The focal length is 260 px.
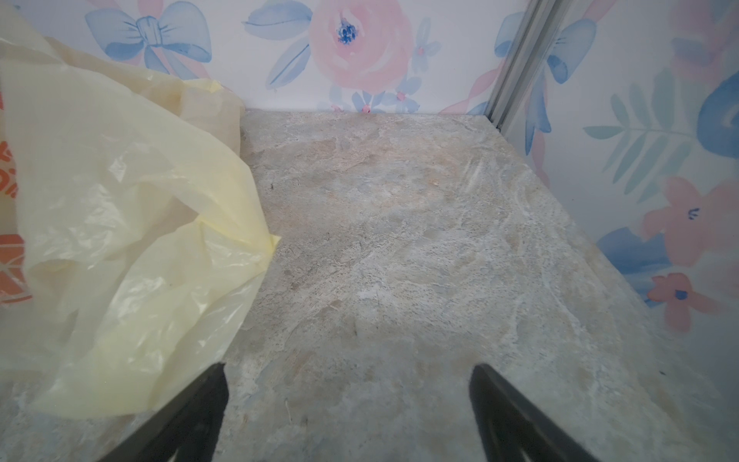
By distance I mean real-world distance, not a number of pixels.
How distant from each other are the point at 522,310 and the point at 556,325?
2.4cm

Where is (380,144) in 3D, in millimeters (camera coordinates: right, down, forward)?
(36, -105, 337)

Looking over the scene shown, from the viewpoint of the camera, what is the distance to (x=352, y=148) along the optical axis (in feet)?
1.07

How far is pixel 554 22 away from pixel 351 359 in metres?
0.47

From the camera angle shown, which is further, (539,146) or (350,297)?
(539,146)

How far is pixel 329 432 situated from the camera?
0.14 m

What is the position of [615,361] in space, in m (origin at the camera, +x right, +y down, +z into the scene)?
(0.183, 0.085, 0.180)

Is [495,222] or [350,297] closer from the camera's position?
[350,297]

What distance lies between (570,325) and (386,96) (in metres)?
0.36

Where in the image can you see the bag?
(120,224)

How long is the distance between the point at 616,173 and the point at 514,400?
1.090 feet

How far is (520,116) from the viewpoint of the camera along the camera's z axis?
413 millimetres

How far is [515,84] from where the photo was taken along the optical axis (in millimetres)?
400

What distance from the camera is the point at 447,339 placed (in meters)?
0.18

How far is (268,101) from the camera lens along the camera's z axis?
405 millimetres

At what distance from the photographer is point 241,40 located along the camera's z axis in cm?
35.1

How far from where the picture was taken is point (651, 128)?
0.25 meters

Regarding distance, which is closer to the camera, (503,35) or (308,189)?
(308,189)
